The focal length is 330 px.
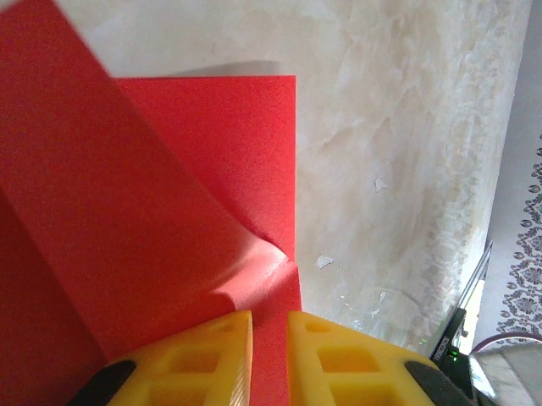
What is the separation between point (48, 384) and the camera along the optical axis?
2.31 inches

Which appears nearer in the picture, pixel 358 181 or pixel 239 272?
pixel 239 272

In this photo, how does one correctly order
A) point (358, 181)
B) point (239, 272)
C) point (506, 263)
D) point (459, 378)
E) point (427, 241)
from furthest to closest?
point (506, 263) → point (459, 378) → point (427, 241) → point (358, 181) → point (239, 272)

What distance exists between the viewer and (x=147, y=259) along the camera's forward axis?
6.9 centimetres

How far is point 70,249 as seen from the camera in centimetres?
5.7

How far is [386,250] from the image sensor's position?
182 millimetres

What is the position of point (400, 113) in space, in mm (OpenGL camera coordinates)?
(66, 45, -161)

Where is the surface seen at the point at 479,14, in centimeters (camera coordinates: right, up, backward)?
(15.5, 13.9, -23.9)

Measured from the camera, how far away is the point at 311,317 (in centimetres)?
8.5

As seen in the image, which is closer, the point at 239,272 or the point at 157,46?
the point at 157,46

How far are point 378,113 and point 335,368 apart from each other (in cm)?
10.7

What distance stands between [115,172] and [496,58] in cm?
38.2

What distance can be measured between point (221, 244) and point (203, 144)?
0.025m

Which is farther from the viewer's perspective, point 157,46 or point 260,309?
point 260,309

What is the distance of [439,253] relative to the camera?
0.932ft

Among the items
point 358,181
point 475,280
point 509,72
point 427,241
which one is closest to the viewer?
point 358,181

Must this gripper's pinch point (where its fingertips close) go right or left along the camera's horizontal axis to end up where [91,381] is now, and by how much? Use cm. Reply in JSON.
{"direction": "left", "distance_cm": 3.2}

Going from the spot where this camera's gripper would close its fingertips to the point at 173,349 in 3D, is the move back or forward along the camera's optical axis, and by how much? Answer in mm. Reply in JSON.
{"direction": "back", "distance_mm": 23}

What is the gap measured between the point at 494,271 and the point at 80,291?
705mm

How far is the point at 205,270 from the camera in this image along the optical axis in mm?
81

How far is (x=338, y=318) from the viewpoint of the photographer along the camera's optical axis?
0.495 feet

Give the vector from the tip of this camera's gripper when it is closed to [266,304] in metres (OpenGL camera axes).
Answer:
(-0.001, 0.004, -0.007)

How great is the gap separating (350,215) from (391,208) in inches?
1.87

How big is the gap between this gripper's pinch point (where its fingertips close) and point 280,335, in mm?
19

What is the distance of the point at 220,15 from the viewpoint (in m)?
0.073

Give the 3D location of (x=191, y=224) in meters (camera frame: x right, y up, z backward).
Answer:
(-0.017, -0.004, -0.075)
